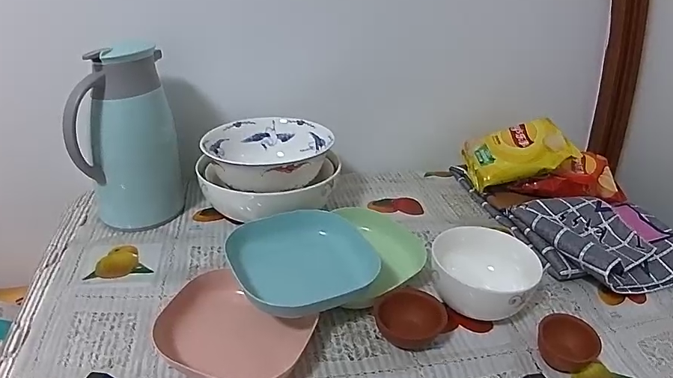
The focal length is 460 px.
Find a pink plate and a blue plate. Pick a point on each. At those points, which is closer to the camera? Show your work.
Pink plate: pixel (211, 332), depth: about 42.7 cm
Blue plate: pixel (302, 261), depth: about 47.3 cm
Depths: 42.7 < 47.3
Closer: pink plate
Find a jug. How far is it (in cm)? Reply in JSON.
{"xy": [132, 129], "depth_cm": 51.8}
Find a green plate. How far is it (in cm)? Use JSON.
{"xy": [402, 251], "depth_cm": 52.5}
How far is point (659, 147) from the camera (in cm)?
66.5
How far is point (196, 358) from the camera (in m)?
0.400
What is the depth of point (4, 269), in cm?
71.7
